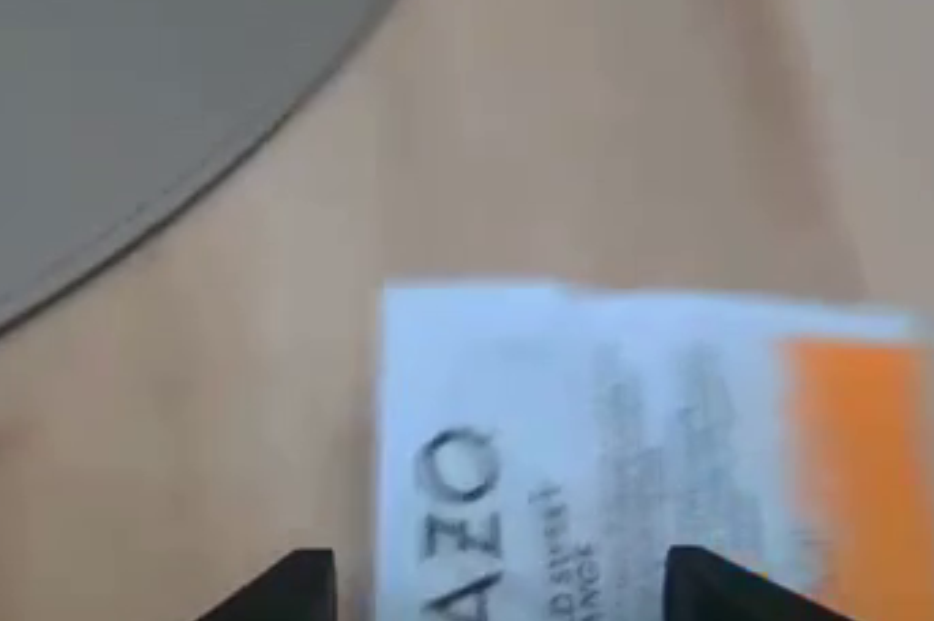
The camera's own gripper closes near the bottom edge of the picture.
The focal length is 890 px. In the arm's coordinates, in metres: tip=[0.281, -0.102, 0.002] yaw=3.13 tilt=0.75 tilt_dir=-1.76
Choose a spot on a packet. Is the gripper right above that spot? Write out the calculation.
Packet: at (616, 426)
Where the gripper would land: (503, 596)
Offset right in the image ~ 0.017 m
Offset up in the image ~ 0.025 m
Image right, in the arm's axes = (cos(yaw), sin(yaw)) = (cos(3.13), sin(3.13)) = (-1.000, 0.012)
Image up, in the arm's axes = (-sin(yaw), cos(yaw)) = (-0.012, -1.000)
Move = offset right * image right + offset up * image up = 0.017 * (-1.000, 0.012) + 0.025 * (-0.012, -1.000) = (-0.017, -0.025) m
Goal = tip + move = (0.281, -0.102) + (-0.017, -0.025) = (0.264, -0.127) m
Length of the move = sqrt((-0.017)**2 + (-0.025)**2) = 0.030 m
Lined up (within 0.02 m)? 0.030 >= 0.02, so no
